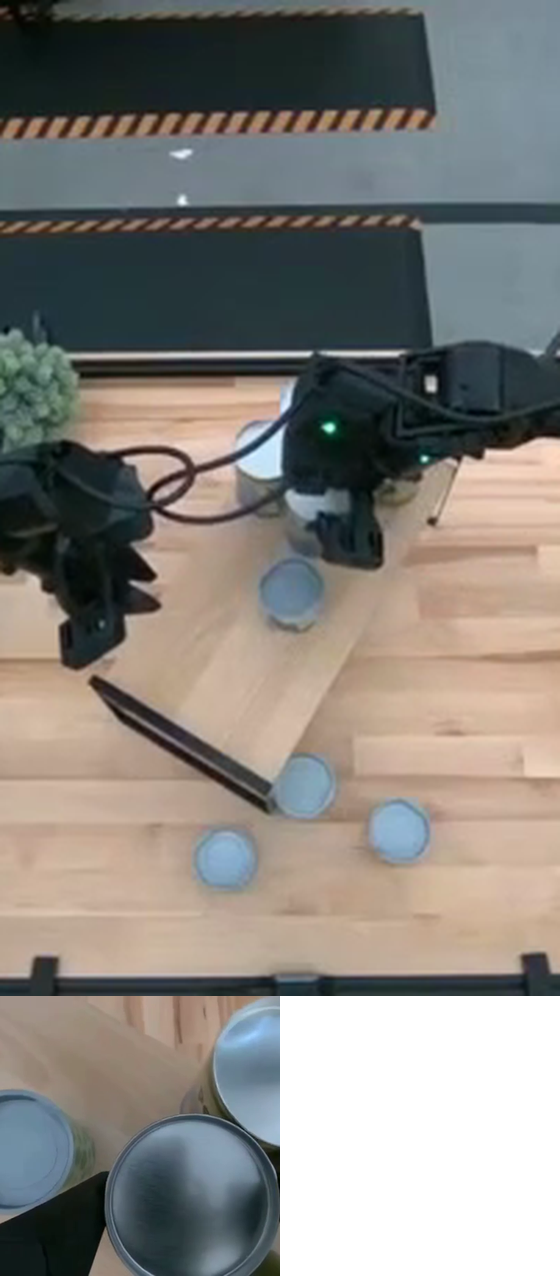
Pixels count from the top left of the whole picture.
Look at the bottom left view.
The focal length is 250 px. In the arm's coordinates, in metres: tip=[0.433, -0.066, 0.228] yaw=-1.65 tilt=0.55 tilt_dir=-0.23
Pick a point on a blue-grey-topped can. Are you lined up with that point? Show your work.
Blue-grey-topped can: at (8, 1150)
Spot straight below the gripper: (194, 1180)
Error right in the image ≈ -0.096 m
Error up in the image ≈ 0.016 m
Image right, in the arm's axes = (cos(yaw), sin(yaw)) = (cos(-1.65), sin(-1.65)) = (-0.079, -0.997)
Image up, in the arm's axes = (-sin(yaw), cos(yaw)) = (0.997, -0.079)
Move = error right · image right + error up · image up = -0.096 · (-0.079, -0.997) + 0.016 · (0.997, -0.079) = (0.024, 0.094) m
Target = tip + move = (0.433, -0.066) + (0.024, 0.094) = (0.457, 0.028) m
Length of the move = √(0.024² + 0.094²) = 0.097 m
Lined up (within 0.02 m)? 0.097 ≥ 0.02, so no
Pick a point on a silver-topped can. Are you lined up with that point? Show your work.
Silver-topped can: at (192, 1194)
Spot straight below the gripper: (194, 1180)
Error right in the image ≈ -0.003 m
Error up in the image ≈ -0.005 m
Image right, in the arm's axes = (cos(yaw), sin(yaw)) = (cos(-1.65), sin(-1.65)) = (-0.079, -0.997)
Image up, in the arm's axes = (-sin(yaw), cos(yaw)) = (0.997, -0.079)
Move = error right · image right + error up · image up = -0.003 · (-0.079, -0.997) + (-0.005) · (0.997, -0.079) = (-0.005, 0.003) m
Target = tip + move = (0.433, -0.066) + (-0.005, 0.003) = (0.428, -0.063) m
Length of the move = √((-0.005)² + 0.003²) = 0.006 m
Lined up (within 0.02 m)? 0.006 < 0.02, so yes
